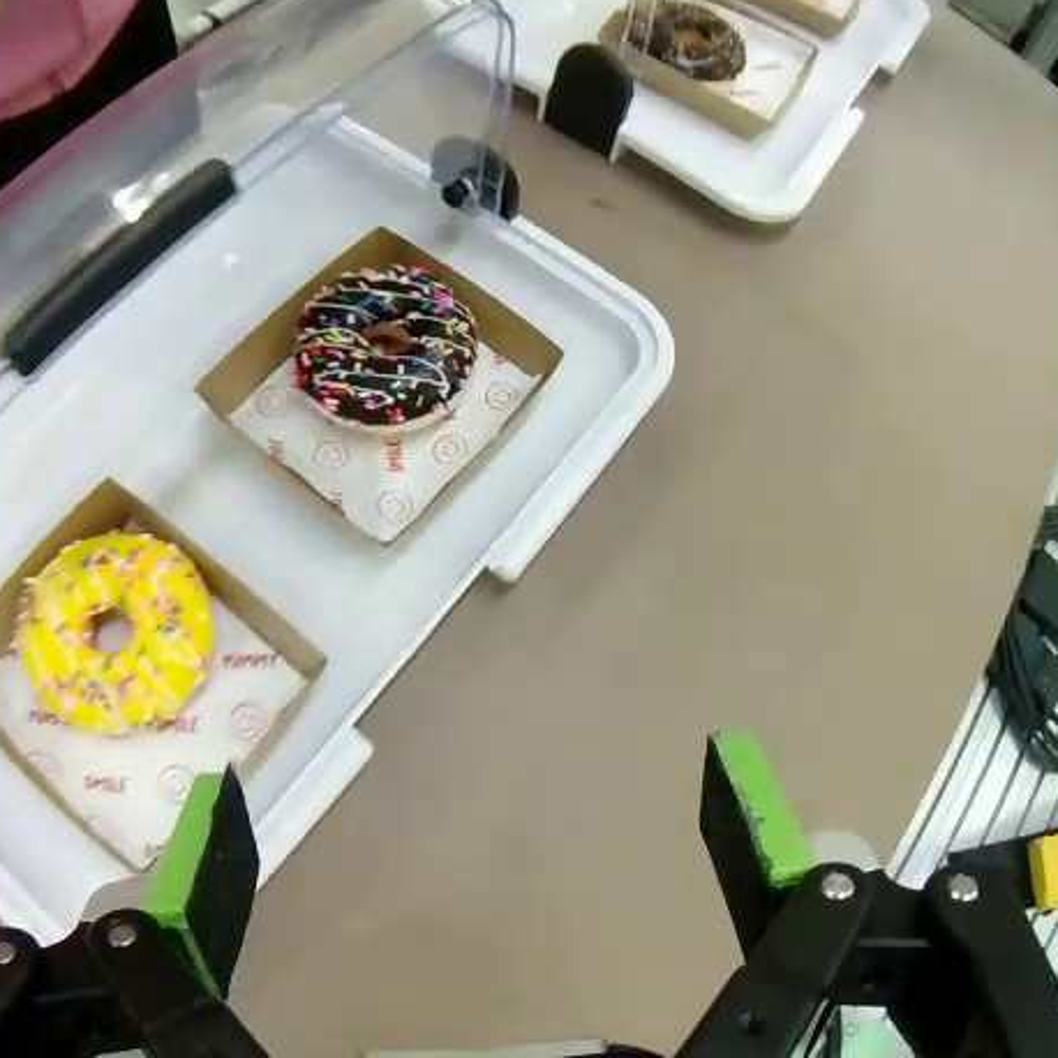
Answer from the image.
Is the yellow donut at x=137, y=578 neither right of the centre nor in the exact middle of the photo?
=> Yes.
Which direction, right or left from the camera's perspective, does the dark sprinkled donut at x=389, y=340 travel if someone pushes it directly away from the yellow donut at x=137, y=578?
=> Right.
